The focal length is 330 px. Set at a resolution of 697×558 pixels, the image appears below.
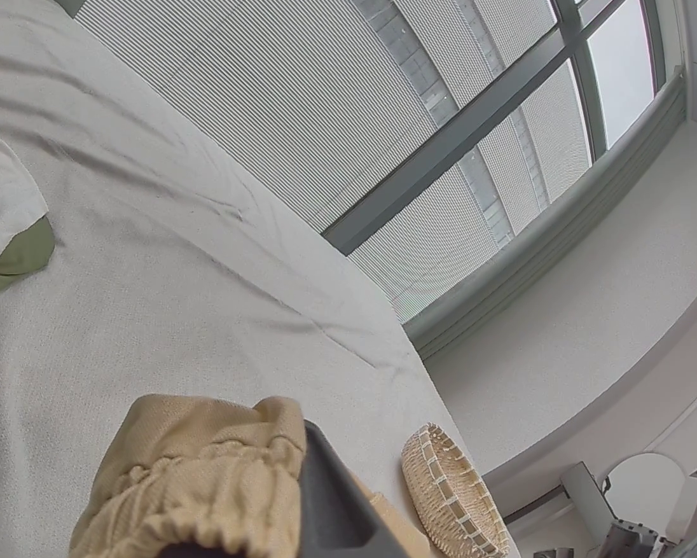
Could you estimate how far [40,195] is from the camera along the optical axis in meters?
0.219

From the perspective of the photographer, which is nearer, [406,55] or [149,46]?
[149,46]

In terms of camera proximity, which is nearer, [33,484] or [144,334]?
[33,484]

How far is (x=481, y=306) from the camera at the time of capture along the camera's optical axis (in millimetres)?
1898

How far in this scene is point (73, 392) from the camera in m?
0.176

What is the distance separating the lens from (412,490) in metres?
0.478

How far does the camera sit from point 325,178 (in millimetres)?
1346

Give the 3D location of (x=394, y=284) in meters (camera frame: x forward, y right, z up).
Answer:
(1.730, 0.239, -0.029)

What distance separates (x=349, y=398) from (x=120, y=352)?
404 mm

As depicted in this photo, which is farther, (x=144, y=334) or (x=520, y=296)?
(x=520, y=296)

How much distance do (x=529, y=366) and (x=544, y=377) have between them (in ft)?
0.349

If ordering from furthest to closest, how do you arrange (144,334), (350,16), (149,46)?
(350,16) → (149,46) → (144,334)

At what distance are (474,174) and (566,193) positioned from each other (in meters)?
0.682

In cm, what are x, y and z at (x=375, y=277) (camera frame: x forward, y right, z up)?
(165.3, 13.5, 0.7)

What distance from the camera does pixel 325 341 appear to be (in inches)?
24.73

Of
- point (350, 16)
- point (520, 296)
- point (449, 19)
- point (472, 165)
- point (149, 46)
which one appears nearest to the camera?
point (149, 46)

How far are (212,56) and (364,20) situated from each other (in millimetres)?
567

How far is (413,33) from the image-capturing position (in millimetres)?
1091

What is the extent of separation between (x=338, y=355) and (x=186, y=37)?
3.450ft

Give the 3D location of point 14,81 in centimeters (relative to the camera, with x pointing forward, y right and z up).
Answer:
(24.7, -43.5, 26.5)

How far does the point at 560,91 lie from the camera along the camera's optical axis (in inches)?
55.36

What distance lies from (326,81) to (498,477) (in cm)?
235.9

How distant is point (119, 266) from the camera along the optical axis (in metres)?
0.288
